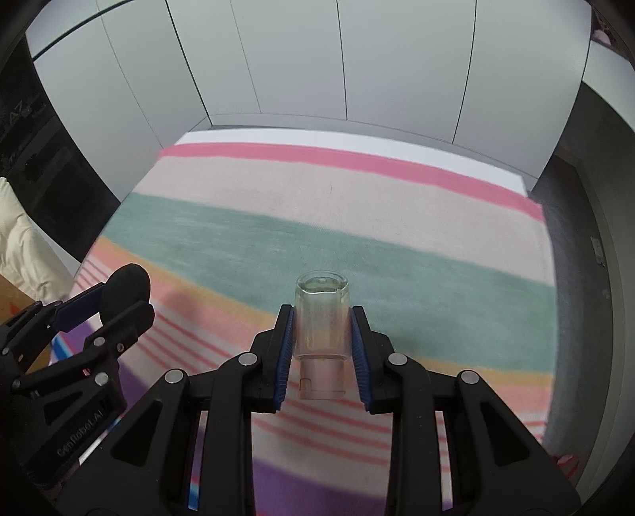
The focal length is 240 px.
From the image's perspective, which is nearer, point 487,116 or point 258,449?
point 258,449

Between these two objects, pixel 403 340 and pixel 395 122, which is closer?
pixel 403 340

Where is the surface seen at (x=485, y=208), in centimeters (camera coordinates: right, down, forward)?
(17.1, -4.3, 20.6)

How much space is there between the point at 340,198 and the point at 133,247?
0.25 meters

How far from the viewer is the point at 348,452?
11.9 centimetres

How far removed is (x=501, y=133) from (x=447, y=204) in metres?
0.84

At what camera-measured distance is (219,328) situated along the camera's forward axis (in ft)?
0.58

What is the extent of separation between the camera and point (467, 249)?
0.611 ft

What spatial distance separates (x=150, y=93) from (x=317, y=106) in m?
0.87

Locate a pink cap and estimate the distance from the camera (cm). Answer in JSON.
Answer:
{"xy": [320, 381], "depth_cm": 10.8}

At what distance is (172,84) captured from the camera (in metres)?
0.92

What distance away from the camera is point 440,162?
0.805 feet

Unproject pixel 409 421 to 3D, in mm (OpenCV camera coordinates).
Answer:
(23, 44, 48)

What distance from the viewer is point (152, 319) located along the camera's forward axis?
0.403ft

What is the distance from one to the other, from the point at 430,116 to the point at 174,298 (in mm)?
998

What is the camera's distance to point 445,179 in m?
0.23

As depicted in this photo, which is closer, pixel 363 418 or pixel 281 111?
pixel 363 418

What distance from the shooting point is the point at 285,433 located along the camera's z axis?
13.0 cm

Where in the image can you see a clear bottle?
[321,317]
